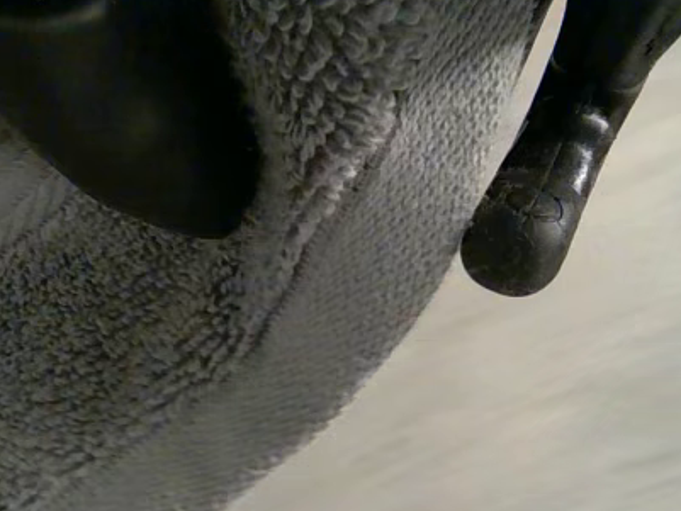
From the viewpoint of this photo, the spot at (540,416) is 23.6 inches away.
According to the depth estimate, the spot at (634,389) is 24.3 inches from the camera.
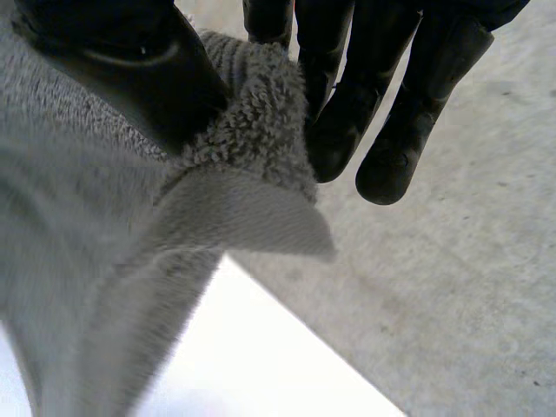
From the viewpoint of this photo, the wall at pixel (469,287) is 23.3 inches away.
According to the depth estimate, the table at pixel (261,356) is 22.2 inches from the camera.
